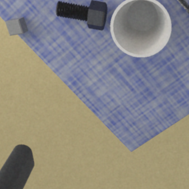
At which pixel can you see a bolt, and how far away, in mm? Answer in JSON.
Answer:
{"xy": [85, 13], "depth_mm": 364}

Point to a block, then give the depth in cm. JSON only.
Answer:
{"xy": [16, 26], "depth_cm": 39.2}

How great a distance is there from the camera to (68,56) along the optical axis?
1.369 feet

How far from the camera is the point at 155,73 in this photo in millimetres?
405

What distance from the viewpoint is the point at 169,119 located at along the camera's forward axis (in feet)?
1.42

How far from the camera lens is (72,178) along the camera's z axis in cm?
145.3

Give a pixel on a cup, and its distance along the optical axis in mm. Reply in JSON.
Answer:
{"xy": [141, 26], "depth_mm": 377}

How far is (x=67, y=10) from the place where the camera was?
0.36m

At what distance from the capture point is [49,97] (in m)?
1.28

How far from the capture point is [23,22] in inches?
15.79

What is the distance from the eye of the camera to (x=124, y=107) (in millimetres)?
437
